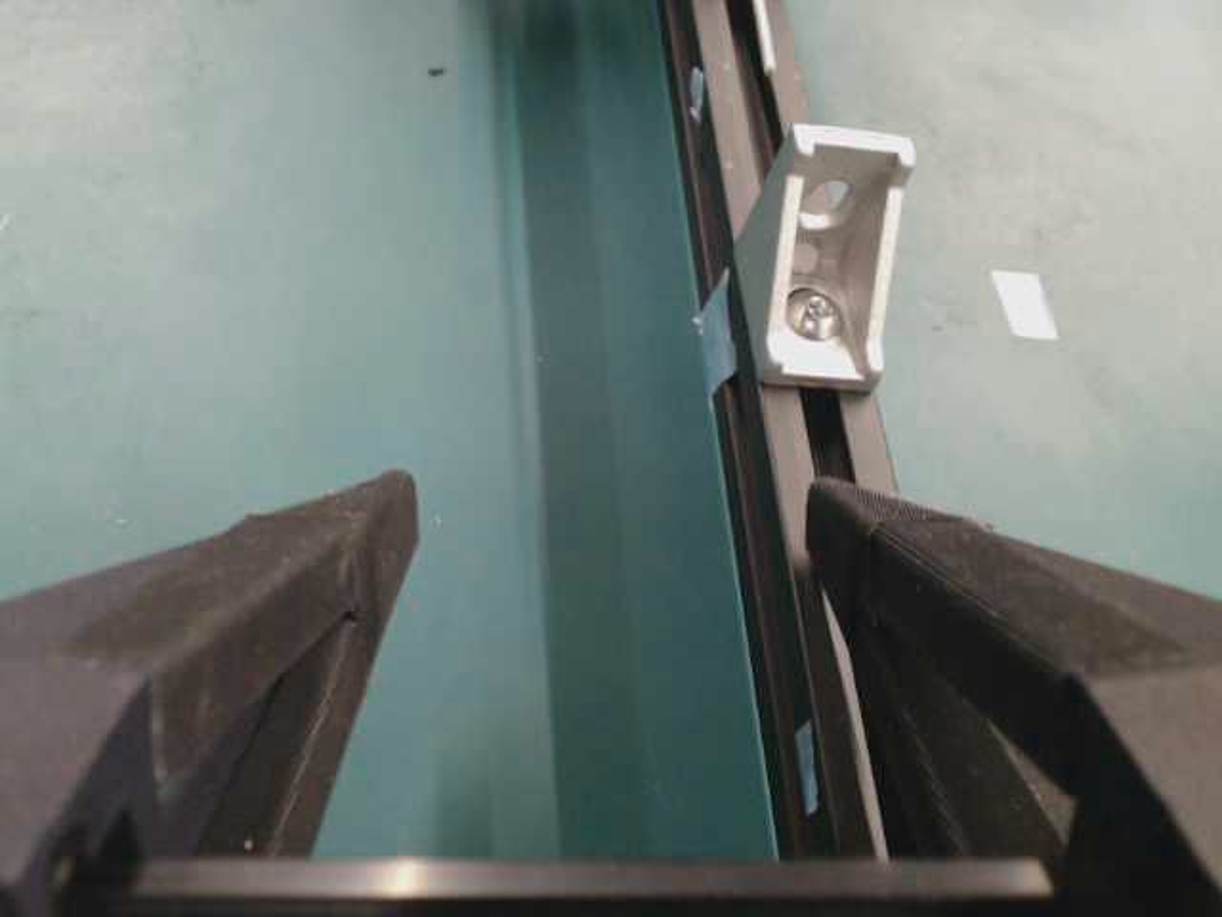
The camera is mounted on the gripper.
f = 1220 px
The bracket seen at [825, 258] is roughly 2.5 cm across.
The real-world length of the bracket seen at [825, 258] comes to approximately 3.8 cm.
